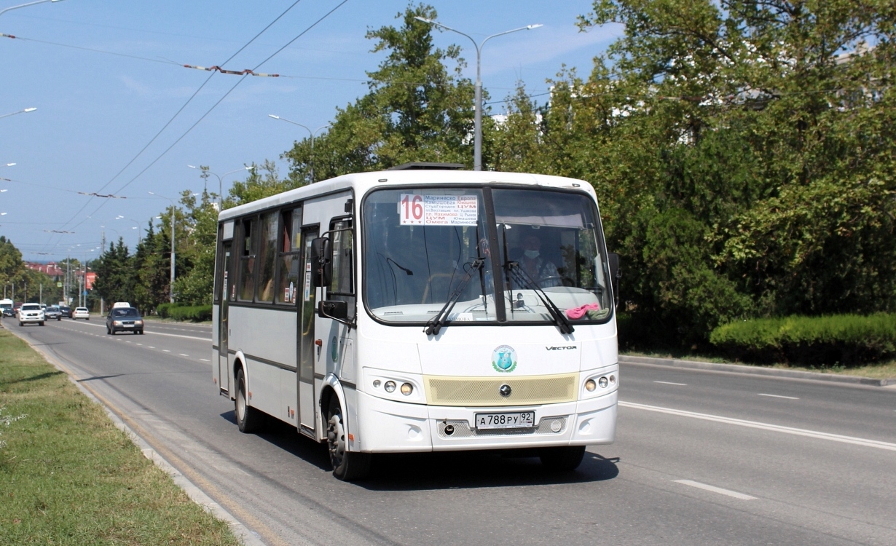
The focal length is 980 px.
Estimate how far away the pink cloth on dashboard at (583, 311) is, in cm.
807.0
